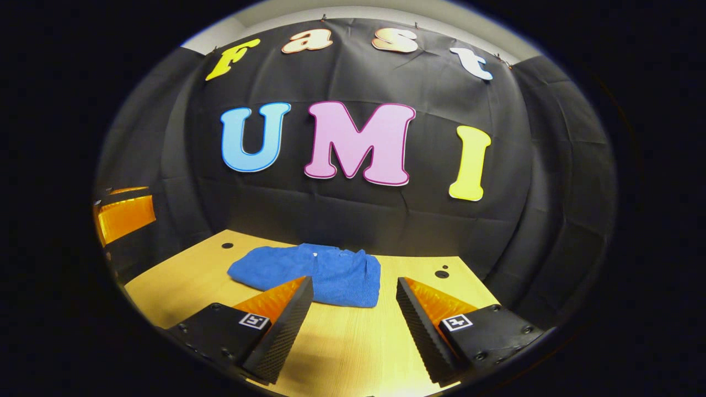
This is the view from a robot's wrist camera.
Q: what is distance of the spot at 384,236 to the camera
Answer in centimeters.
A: ~64.1 cm
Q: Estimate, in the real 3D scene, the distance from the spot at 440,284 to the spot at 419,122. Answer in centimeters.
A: ~59.8 cm
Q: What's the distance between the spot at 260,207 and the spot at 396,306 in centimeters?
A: ~62.5 cm
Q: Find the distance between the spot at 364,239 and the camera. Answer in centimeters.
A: ~65.4 cm
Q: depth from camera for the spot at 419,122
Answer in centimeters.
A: ~49.3 cm
